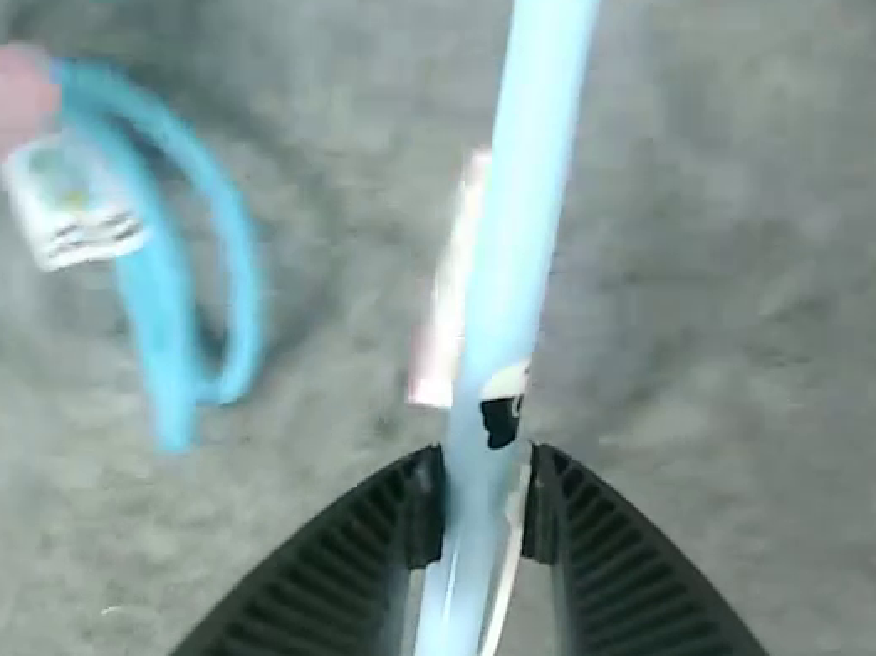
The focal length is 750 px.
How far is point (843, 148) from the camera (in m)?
0.190
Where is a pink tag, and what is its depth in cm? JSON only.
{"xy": [438, 343], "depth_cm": 19.7}
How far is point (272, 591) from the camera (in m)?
0.092
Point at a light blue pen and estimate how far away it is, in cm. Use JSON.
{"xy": [554, 32], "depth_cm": 10.1}
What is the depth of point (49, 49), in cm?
18.4
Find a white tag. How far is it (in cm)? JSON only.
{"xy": [76, 217], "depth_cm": 17.9}
